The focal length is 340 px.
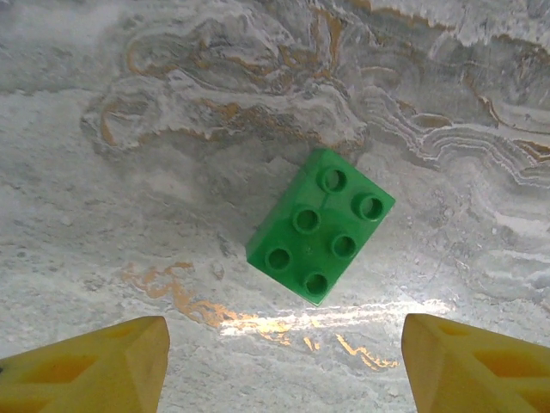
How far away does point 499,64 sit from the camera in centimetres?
13.6

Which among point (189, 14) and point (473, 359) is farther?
point (189, 14)

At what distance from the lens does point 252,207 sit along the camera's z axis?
132 millimetres

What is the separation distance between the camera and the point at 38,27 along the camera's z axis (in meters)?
0.114

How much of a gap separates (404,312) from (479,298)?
0.120ft

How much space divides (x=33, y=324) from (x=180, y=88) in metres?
0.107

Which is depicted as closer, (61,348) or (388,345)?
(61,348)

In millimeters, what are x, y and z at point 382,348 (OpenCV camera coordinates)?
(46, 63, 150)

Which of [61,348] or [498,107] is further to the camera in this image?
[498,107]

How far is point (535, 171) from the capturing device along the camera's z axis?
5.72 inches

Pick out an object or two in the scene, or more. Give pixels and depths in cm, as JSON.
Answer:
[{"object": "green brick", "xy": [320, 225], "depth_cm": 11.6}]

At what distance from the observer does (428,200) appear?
0.141 meters

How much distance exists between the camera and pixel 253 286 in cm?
13.8

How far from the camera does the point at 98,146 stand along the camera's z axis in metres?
0.122

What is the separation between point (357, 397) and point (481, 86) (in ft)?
0.474

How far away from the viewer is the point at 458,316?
0.499 ft

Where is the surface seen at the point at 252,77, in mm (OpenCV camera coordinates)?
(-10, -48, 125)
